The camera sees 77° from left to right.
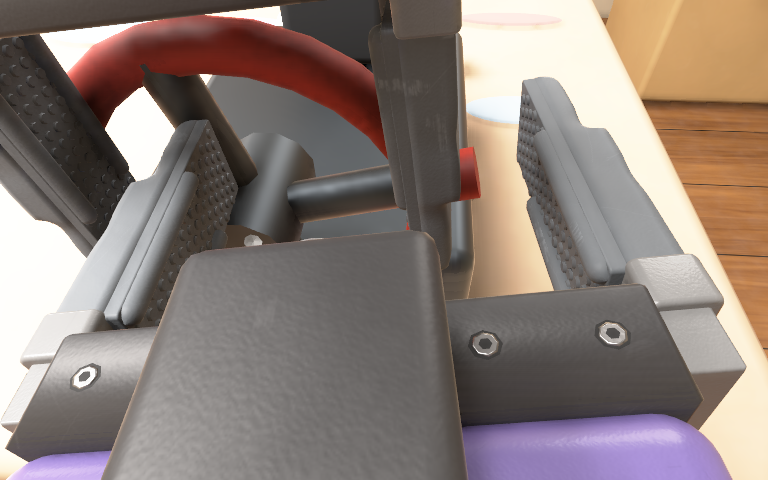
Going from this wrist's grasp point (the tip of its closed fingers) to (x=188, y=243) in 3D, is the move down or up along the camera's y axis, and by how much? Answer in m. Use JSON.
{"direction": "down", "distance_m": 0.034}

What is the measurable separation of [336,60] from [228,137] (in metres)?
0.048

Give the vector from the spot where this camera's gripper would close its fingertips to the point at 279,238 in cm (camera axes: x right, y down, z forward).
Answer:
(-3.1, 3.2, 1.0)

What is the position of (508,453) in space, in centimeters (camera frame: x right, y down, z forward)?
(1.5, 2.6, 5.8)

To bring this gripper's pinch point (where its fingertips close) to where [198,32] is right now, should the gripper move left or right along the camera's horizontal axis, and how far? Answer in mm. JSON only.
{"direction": "left", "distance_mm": 45}

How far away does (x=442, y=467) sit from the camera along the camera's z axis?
38 mm

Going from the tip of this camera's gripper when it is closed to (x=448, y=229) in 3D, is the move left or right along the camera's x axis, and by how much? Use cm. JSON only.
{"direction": "right", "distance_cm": 2.3}

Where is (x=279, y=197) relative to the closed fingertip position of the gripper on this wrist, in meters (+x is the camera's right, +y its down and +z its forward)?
(-0.032, 0.018, 0.017)

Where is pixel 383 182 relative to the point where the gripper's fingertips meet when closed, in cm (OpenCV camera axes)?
(0.5, 1.3, 1.1)

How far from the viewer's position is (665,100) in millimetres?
1745

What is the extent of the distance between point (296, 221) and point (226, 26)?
69mm

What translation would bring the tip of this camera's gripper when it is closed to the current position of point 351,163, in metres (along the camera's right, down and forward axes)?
(-0.013, -0.010, 0.112)

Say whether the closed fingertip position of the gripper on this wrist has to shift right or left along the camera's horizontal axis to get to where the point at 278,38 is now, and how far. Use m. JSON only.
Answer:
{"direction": "left", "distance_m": 0.024}

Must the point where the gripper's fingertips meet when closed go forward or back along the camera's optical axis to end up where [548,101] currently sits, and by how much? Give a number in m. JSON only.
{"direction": "back", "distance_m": 0.025}

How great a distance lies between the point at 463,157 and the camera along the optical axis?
158 mm

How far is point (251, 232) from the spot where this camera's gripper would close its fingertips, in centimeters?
4.9

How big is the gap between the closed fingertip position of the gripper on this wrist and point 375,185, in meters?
0.018

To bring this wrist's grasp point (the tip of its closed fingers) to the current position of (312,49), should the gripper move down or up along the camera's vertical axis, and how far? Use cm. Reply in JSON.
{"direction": "up", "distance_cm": 2.0}

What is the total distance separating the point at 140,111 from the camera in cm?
46.4

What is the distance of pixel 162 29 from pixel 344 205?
0.249 feet
